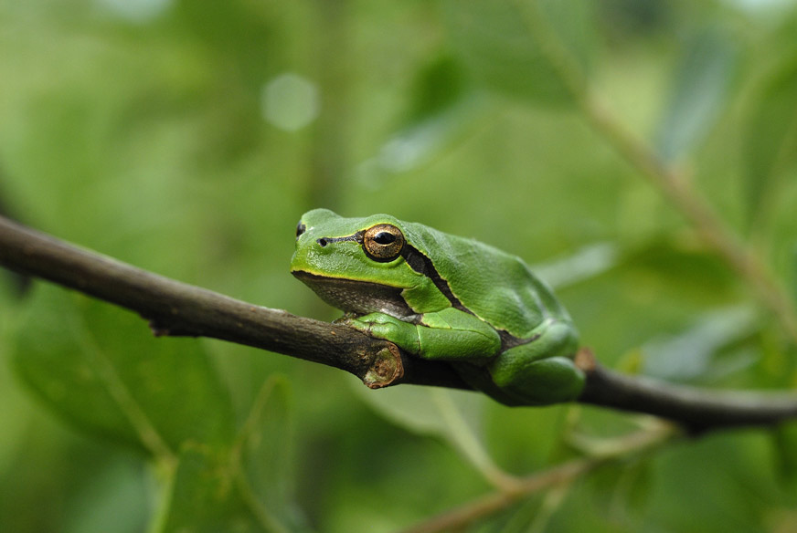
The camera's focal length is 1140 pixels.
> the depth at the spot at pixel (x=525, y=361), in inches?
6.3 in
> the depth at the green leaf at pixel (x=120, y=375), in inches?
6.9 in
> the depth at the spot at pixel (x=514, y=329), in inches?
6.6 in
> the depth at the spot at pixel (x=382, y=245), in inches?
6.3 in
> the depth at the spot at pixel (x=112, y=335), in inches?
6.8 in
